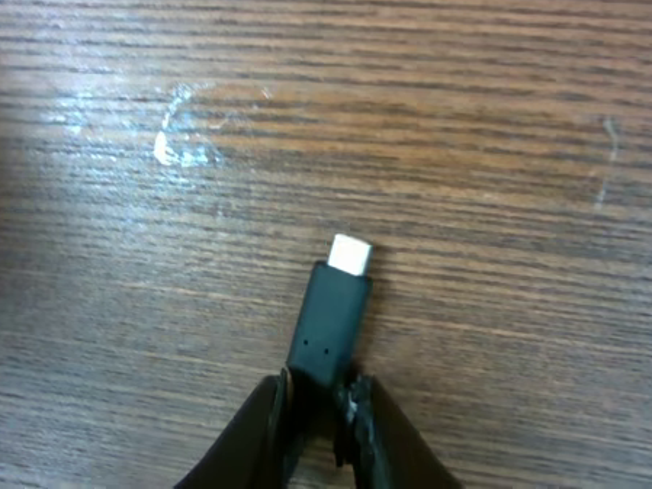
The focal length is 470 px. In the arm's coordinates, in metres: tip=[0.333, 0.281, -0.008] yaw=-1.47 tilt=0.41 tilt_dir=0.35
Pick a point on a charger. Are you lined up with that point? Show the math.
Charger: pixel (333, 312)
Where the gripper would land: (321, 399)
Offset right in the picture ~ 0.002 m
Offset up in the picture ~ 0.018 m
Picture right, in the arm's axes = (cos(yaw), sin(yaw)) = (cos(-1.47), sin(-1.47)) = (0.101, -0.995)
Picture up, in the arm's axes = (-sin(yaw), cos(yaw)) = (0.995, 0.101)
Move = offset right * picture right + offset up * picture up = 0.002 * (0.101, -0.995) + 0.018 * (0.995, 0.101) = (0.018, 0.000) m
New position = tip + move = (0.333, 0.281) + (0.018, 0.000) = (0.351, 0.281) m
Distance to move = sqrt(0.018**2 + 0.000**2) = 0.018 m
Lined up (within 0.02 m)? 0.018 < 0.02, so yes
